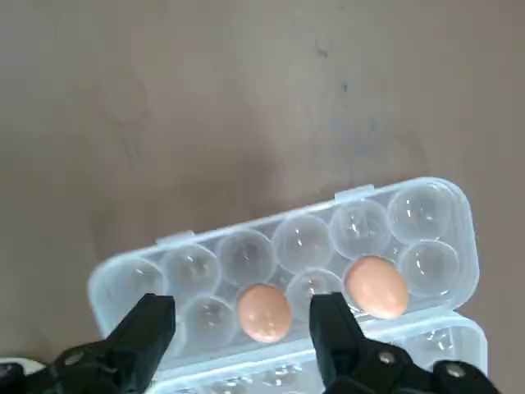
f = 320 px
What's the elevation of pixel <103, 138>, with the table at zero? 0.0 cm.
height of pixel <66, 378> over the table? 20.2 cm.
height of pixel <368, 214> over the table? 2.1 cm.
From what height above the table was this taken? 27.4 cm.
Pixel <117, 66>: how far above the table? 0.0 cm.
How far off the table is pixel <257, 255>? 1.7 cm.
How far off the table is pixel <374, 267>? 3.3 cm.
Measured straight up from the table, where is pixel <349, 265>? 2.5 cm.
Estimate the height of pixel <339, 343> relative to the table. 18.6 cm.
